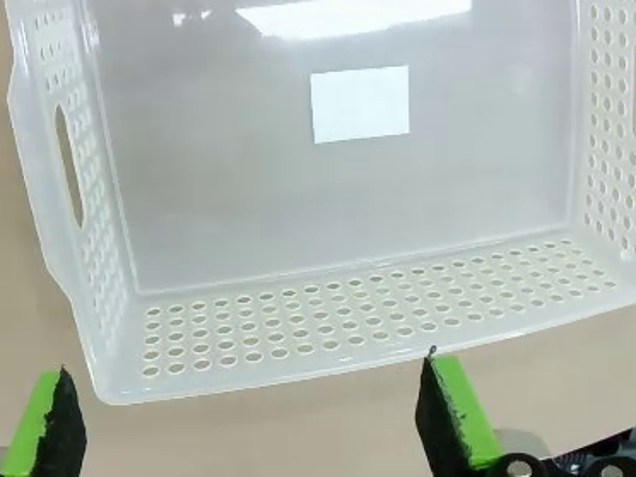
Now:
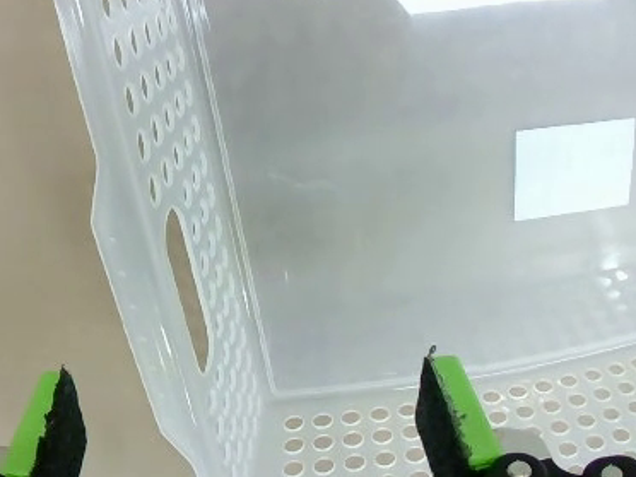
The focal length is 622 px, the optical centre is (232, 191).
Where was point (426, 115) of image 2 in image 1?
[243, 61]
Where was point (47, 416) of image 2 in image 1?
on the gripper
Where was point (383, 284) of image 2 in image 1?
[218, 193]
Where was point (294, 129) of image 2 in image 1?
[149, 71]
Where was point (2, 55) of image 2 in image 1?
out of view
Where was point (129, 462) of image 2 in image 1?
[22, 365]
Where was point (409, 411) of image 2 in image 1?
[245, 300]
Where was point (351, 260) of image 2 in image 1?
[192, 173]
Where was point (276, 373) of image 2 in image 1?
[138, 272]
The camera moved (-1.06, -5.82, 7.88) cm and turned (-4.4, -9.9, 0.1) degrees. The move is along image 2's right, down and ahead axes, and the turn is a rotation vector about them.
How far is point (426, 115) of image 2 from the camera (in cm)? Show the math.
Match in image 1: (243, 61)
Lens distortion: too large to triangulate
Depth ~ 20.2 cm
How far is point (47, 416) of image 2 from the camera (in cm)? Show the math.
Match in image 1: it moves with the camera, so can't triangulate
Depth ~ 11.7 cm
